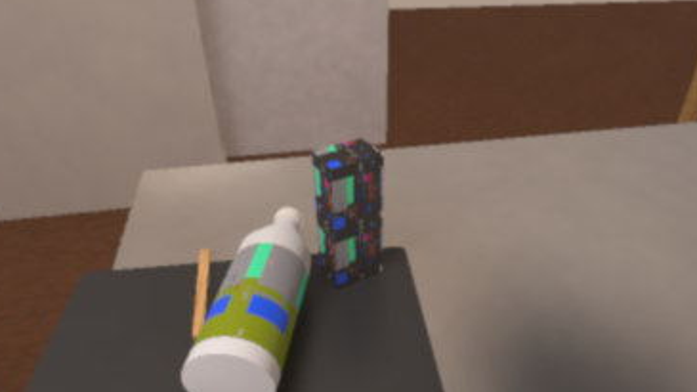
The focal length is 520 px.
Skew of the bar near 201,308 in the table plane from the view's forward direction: 9 degrees
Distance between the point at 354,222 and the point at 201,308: 0.164 meters
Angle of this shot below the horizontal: 34 degrees
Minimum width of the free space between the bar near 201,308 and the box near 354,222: 0.112 meters
